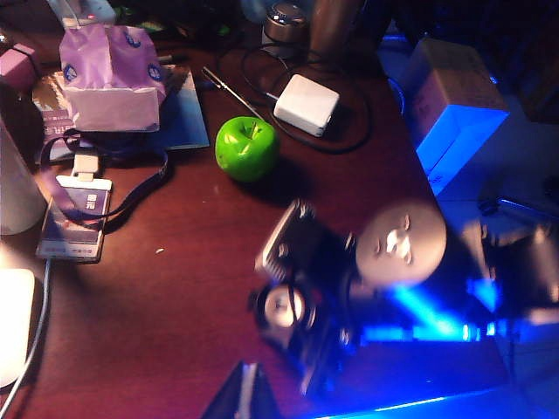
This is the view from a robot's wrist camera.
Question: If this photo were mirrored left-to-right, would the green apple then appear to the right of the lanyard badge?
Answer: no

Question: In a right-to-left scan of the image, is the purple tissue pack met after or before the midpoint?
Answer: after

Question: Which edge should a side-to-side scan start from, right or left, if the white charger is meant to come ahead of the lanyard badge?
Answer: right

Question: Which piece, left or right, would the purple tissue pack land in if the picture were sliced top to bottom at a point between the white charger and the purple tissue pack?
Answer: left

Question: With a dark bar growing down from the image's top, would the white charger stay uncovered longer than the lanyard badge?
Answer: no

